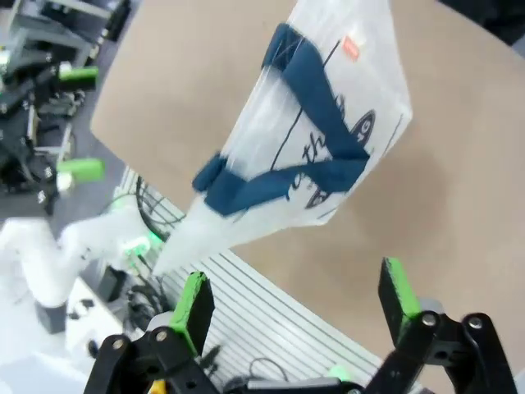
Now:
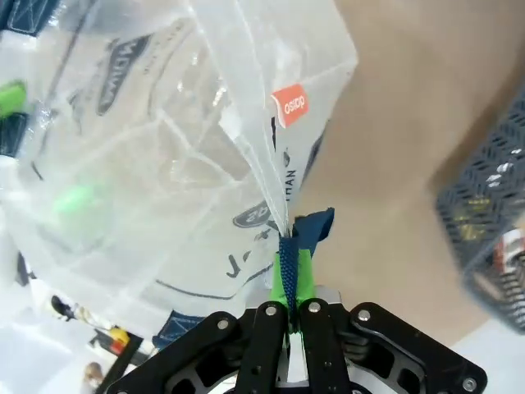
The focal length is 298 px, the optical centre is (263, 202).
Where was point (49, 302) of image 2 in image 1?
[85, 345]
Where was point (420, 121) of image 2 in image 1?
[459, 165]
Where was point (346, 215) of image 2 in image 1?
[404, 250]
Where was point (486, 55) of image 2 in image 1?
[503, 108]
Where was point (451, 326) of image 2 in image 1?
hidden
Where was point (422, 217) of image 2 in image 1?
[467, 249]
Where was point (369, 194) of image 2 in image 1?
[423, 229]
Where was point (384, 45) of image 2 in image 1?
[429, 108]
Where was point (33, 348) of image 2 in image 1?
[56, 379]
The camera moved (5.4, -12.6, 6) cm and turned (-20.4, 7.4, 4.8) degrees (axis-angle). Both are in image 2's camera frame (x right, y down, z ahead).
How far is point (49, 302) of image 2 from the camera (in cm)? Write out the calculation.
In image 1: (85, 345)
Lens distortion: too large to triangulate
Estimated depth ≈ 94.3 cm
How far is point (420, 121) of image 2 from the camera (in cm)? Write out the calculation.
In image 1: (459, 165)
Lens distortion: too large to triangulate
Estimated depth ≈ 33.3 cm
